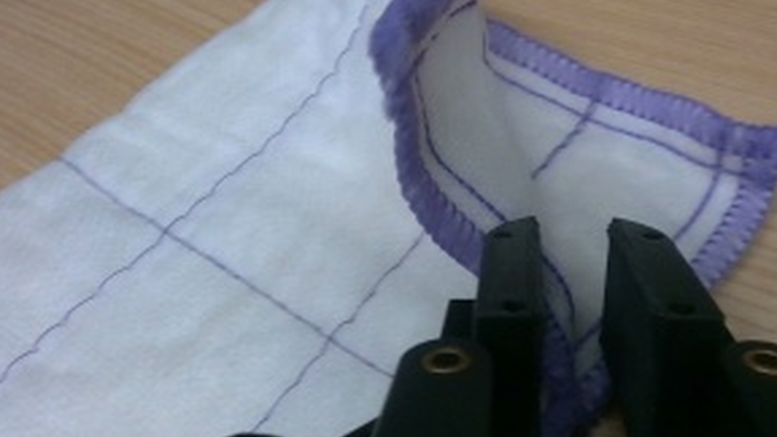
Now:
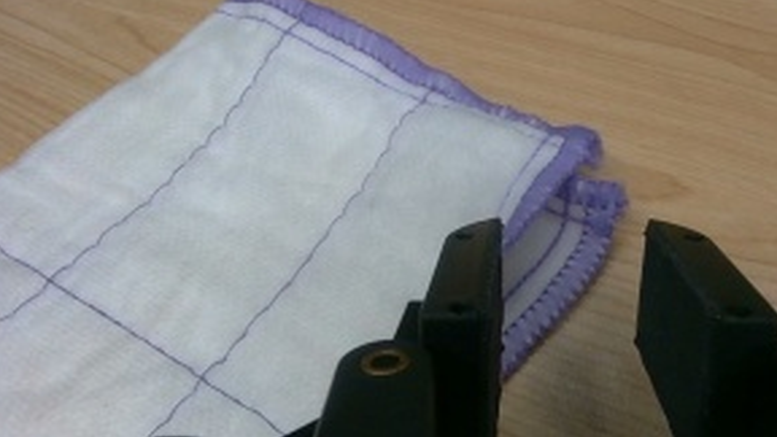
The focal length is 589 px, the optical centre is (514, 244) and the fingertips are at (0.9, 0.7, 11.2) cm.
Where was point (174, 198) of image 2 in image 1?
[287, 147]
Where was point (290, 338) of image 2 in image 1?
[423, 299]
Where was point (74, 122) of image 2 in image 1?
[179, 68]
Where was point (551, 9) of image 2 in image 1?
out of view
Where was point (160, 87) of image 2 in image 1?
[265, 33]
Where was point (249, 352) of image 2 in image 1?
[380, 312]
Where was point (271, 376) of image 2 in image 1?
[405, 339]
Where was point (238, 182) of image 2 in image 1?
[355, 131]
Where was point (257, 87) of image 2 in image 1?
[364, 29]
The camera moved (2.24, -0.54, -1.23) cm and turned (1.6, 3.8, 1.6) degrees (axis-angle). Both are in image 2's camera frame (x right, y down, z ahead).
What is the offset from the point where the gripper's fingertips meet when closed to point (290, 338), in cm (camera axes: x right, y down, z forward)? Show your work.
Same point in image 1: (423, 299)
Lens distortion: small
With the camera's turn undone = (423, 299) rotated by (-1.6, -3.8, -1.6) degrees = (384, 320)
Shift in x = 384 - 290 = 94 px
Pixels from centre = 384 - 514 = -130 px
Depth = (focal length * move right - pixels from centre * move ahead) / shift = (589 * 2.24 - (-130) * (-1.23)) / 94 = (1319.36 - 159.9) / 94 = 1159.46 / 94 = 12.3 cm
Right of the camera = (x - centre x) * depth / focal length = (290 - 514) * 12.3 / 589 = -4.7 cm
Down from the camera = (y - centre y) * depth / focal length = (338 - 244) * 12.3 / 589 = 2.0 cm
From the fingertips = (right, down, depth) - fingertips = (-4.7, 2.0, 12.3) - (0.9, 0.7, 11.2) = (-5.6, 1.3, 1.1) cm
Is that point where the fingertips would close? no
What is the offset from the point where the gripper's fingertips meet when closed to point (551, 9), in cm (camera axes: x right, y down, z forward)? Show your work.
Same point in image 1: out of view, so can't triangulate
Depth ~ 18.7 cm
Right of the camera = (x - centre x) * depth / focal length = (551 - 514) * 18.7 / 589 = 1.2 cm
Down from the camera = (y - centre y) * depth / focal length = (9 - 244) * 18.7 / 589 = -7.5 cm
From the fingertips = (right, down, depth) - fingertips = (1.2, -7.5, 18.7) - (0.9, 0.7, 11.2) = (0.3, -8.2, 7.5) cm
Is that point where the fingertips would close? no
